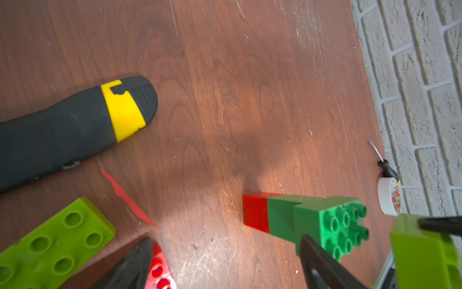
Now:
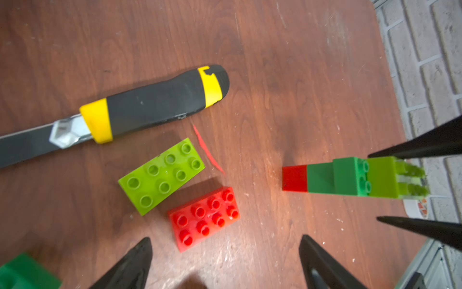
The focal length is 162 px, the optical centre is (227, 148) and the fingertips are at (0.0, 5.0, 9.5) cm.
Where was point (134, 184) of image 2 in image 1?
out of view
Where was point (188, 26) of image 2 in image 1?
[90, 20]
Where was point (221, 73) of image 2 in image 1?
[142, 88]
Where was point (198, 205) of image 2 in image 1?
out of view
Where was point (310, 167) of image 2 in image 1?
[270, 202]
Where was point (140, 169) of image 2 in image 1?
out of view
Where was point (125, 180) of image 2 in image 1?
out of view
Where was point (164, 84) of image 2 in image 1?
[31, 119]
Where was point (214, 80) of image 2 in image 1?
[129, 100]
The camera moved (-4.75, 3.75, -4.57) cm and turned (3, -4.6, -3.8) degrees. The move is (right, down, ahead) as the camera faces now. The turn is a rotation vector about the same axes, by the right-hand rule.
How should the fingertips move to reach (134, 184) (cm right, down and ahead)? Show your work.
Same point in image 1: out of view, so can't triangulate
Estimated depth ~ 12.5 cm
Right of the camera ~ -7.2 cm
Down from the camera ~ 2.6 cm
Offset = (right, down, depth) - fingertips = (-7.2, 2.6, 12.5) - (0.0, 5.0, 9.5) = (-7.2, -2.4, 3.0) cm
Between the fingers? no
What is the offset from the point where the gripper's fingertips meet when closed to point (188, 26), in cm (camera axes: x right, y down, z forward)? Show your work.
Same point in image 1: (90, 20)
Lens distortion: small
Without the rotation = (90, 20) rotated by (-3, 4.6, 3.8) degrees = (123, 33)
Shift in x = 123 - 188 = -65 px
Pixels from centre = 123 - 227 = -104 px
Depth = (focal length * move right - pixels from centre * move ahead) / shift = (162 * (-4.75) - (-104) * (-4.57)) / (-65) = (-769.5 - 475.28) / (-65) = -1244.78 / (-65) = 19.2 cm
Right of the camera ~ -4.6 cm
Down from the camera ~ -13.6 cm
Offset = (right, down, depth) - fingertips = (-4.6, -13.6, 19.2) - (0.0, 5.0, 9.5) = (-4.6, -18.6, 9.7) cm
Between the fingers? no
